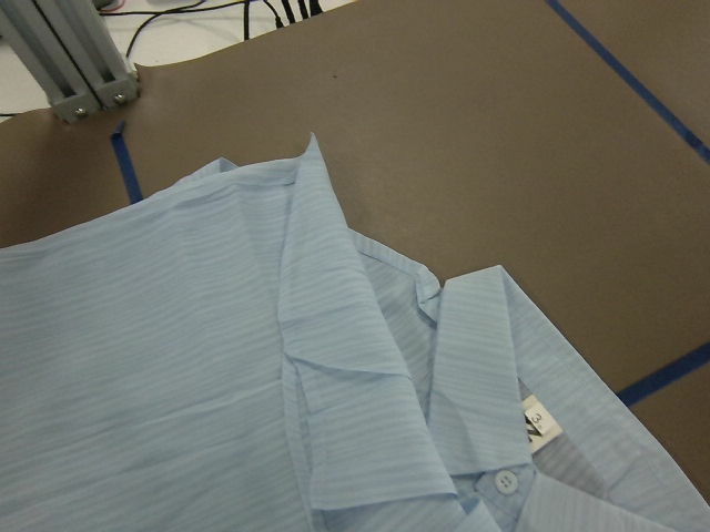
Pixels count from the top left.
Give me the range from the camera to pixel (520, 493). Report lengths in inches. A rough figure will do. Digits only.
11
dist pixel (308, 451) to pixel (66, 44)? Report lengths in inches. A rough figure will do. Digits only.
13
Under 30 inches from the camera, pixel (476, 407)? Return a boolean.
True
